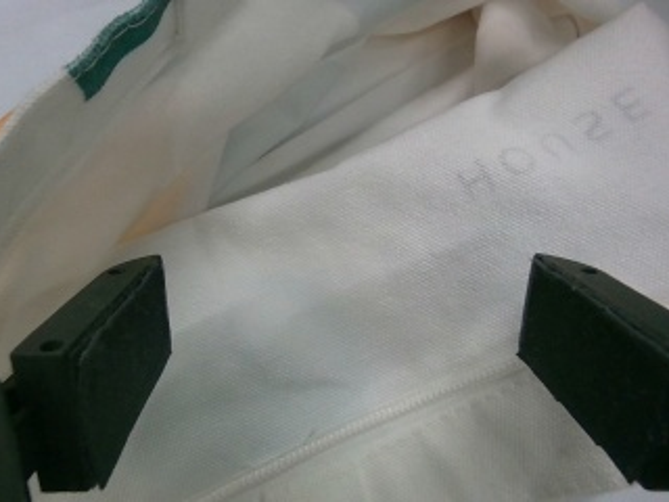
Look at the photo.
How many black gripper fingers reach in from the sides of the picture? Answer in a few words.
Two fingers
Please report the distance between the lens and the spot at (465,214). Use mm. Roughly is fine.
122
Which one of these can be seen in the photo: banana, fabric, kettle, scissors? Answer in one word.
Fabric
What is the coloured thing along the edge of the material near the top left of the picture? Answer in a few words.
A green strip
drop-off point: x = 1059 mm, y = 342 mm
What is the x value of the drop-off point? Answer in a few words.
1059 mm
